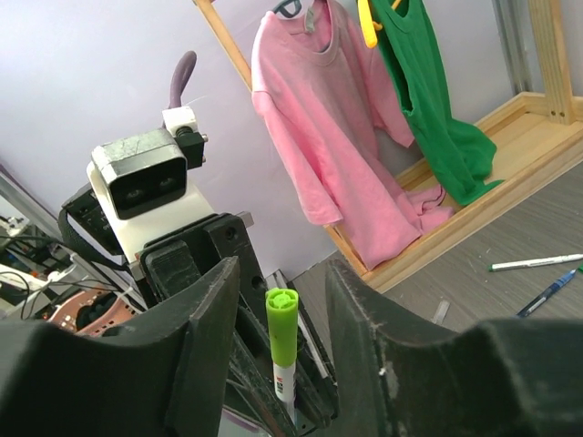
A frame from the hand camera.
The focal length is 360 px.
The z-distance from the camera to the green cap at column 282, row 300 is 12.8 cm.
